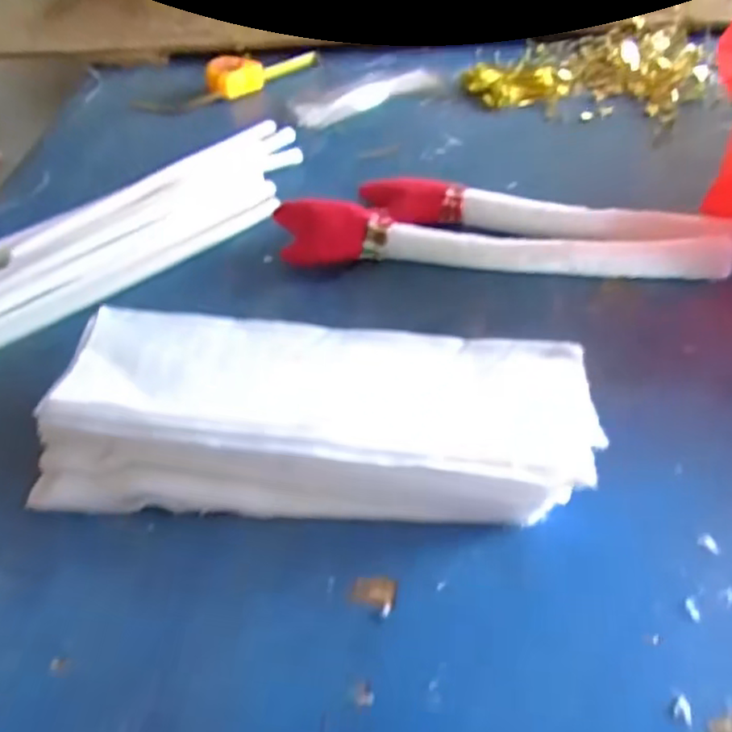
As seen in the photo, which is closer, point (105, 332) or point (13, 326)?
point (105, 332)

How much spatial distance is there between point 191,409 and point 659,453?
1.026ft

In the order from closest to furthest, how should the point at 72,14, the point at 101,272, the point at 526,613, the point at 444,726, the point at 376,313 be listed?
the point at 444,726 < the point at 526,613 < the point at 376,313 < the point at 101,272 < the point at 72,14

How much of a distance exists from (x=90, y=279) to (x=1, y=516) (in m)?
0.24

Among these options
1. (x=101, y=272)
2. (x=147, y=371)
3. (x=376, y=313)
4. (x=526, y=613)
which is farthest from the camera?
(x=101, y=272)

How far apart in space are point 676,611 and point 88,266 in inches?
21.68

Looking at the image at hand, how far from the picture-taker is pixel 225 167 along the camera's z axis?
0.69 m

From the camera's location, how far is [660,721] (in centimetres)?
32.4

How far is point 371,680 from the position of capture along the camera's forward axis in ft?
1.14

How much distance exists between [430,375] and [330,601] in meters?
0.15

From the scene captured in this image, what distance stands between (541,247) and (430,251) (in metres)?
0.10

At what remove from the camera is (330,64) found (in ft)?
2.79

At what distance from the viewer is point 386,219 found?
574mm

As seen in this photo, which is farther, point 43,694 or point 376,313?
point 376,313

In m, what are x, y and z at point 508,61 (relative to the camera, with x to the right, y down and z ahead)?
(0.186, -0.398, 0.828)

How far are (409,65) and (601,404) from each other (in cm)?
58.1

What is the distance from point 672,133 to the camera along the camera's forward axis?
0.70 metres

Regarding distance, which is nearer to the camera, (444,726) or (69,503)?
(444,726)

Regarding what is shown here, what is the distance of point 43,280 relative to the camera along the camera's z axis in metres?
0.58

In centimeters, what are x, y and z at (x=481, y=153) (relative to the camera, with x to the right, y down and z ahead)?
(13.0, -23.9, 71.4)

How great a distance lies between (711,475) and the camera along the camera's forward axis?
419mm

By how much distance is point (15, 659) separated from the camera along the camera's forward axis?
1.220ft

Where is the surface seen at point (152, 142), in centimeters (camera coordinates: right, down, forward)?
(-26.7, -28.0, 79.4)
